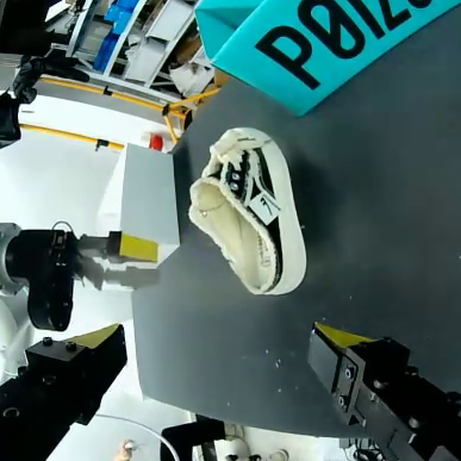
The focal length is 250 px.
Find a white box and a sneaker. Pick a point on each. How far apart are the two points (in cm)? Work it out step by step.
White box: pixel (149, 207), depth ≈ 56.4 cm
Sneaker: pixel (250, 213), depth ≈ 27.4 cm
Difference in the image plane ≈ 20.0 cm
Depth difference = 56.4 − 27.4 = 29.0 cm
Straight-line distance = √(difference in the image plane² + depth difference²) = √(20.0² + 29.0²) = 35.2 cm
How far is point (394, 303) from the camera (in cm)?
18.9
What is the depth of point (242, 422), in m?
0.323
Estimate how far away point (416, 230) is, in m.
0.180
